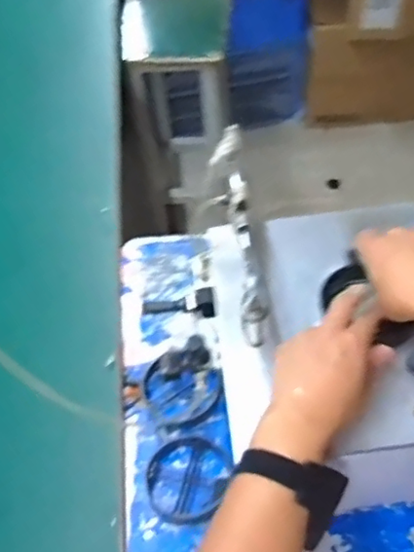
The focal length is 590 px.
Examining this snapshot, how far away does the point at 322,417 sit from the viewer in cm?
46.8

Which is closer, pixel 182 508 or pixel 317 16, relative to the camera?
pixel 182 508

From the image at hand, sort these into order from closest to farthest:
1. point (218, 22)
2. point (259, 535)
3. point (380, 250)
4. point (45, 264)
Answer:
point (259, 535), point (380, 250), point (45, 264), point (218, 22)

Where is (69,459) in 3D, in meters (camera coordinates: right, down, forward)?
(-0.223, 0.297, 0.931)

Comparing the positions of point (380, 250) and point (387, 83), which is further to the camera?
point (387, 83)

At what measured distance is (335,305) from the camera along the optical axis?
54.0cm

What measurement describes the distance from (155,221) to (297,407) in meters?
1.27

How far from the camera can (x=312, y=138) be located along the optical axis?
6.496 ft

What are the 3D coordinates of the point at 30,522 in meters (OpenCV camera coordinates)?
(-0.265, 0.371, 0.854)

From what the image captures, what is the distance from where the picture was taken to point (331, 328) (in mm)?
514

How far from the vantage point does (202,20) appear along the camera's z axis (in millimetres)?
1509

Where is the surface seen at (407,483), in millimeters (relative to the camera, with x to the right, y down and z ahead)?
(232, 240, 659)

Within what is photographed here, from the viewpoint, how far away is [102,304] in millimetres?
978

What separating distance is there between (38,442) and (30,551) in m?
0.16

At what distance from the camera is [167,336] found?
31.81 inches

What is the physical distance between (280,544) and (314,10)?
193.5cm

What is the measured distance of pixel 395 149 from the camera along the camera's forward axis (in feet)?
6.47

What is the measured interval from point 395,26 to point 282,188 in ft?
1.84

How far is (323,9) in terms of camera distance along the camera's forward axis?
199.8 centimetres

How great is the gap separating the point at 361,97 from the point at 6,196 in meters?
1.45

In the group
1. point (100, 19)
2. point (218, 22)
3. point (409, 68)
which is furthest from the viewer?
point (409, 68)

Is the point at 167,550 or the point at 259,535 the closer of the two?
the point at 259,535

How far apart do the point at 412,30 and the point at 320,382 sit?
167.0cm
